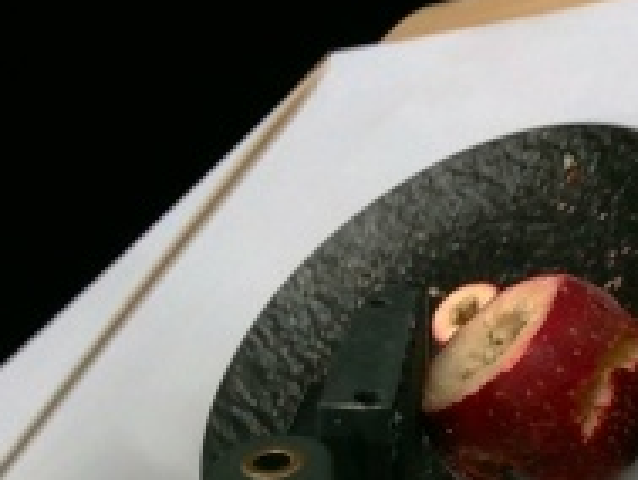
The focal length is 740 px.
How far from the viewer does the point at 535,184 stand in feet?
0.972

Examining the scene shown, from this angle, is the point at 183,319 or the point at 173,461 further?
the point at 183,319

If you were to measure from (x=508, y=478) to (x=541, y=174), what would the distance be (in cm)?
23.6

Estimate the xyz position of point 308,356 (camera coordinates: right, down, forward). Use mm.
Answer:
(-3, 50, 317)

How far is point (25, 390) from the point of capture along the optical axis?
1.793 feet

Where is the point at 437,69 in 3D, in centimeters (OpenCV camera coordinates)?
(8.4, -12.0, 51.5)

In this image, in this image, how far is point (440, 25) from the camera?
1.990 ft

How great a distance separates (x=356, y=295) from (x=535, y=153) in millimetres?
100

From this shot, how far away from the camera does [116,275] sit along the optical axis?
0.606 m

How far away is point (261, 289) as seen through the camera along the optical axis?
1.431 feet

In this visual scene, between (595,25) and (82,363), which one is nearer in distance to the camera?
(595,25)

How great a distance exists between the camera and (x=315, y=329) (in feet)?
1.075

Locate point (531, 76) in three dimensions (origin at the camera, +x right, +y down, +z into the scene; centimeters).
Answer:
(12.3, -9.5, 41.4)

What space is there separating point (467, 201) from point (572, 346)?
0.246 metres

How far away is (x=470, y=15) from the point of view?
1.911 ft

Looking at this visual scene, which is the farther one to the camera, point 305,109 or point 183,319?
point 305,109

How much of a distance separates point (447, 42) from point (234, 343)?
11.07 inches

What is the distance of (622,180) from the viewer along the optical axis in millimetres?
257

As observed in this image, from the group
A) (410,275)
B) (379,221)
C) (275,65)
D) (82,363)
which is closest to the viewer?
(410,275)

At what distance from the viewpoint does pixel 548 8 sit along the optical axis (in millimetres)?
485

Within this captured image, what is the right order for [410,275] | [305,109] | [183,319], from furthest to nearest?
1. [305,109]
2. [183,319]
3. [410,275]

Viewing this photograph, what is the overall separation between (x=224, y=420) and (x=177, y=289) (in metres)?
0.222

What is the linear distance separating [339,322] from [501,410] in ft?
0.808
